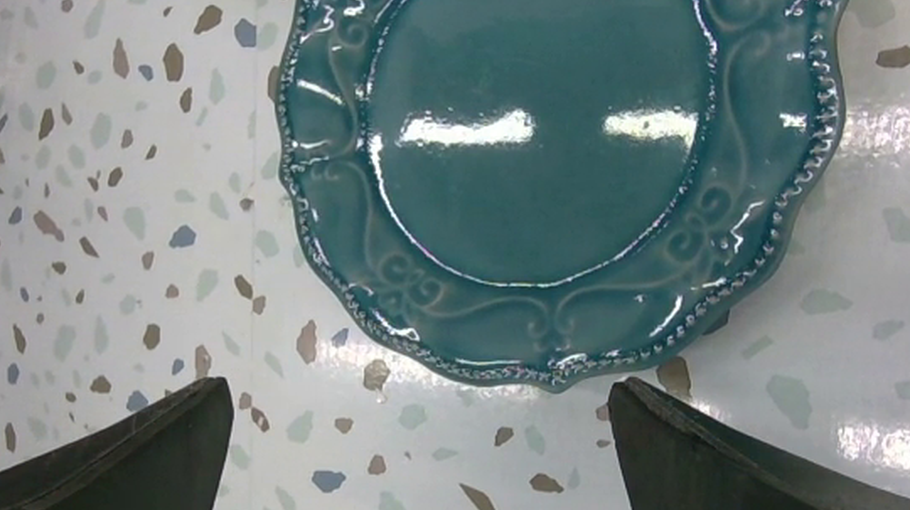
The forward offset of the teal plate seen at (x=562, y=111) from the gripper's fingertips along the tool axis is 12.6 centimetres.
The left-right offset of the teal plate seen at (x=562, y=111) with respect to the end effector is 5.1 centimetres right.
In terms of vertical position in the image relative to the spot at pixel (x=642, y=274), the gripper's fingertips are further down.
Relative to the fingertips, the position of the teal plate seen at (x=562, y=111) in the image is higher.
